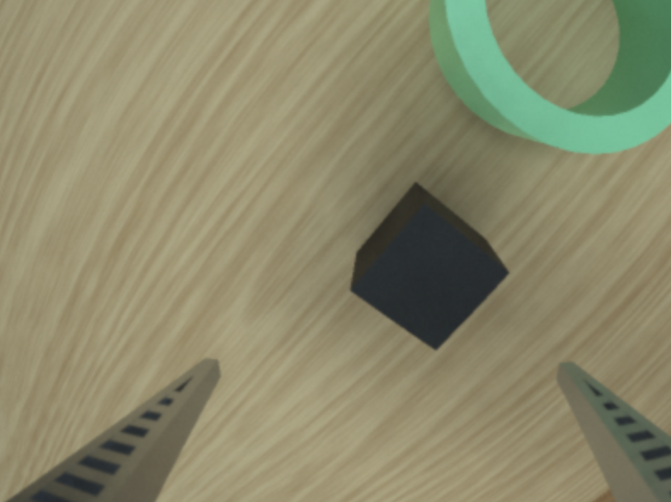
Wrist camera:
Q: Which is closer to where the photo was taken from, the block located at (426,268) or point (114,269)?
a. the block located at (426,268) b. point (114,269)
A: a
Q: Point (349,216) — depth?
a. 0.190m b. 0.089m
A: a
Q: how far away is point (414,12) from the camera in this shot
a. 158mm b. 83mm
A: a
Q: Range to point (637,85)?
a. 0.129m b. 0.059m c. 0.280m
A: a
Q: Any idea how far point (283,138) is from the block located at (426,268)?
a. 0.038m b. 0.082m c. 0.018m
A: b
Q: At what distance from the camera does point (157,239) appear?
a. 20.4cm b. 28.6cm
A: a
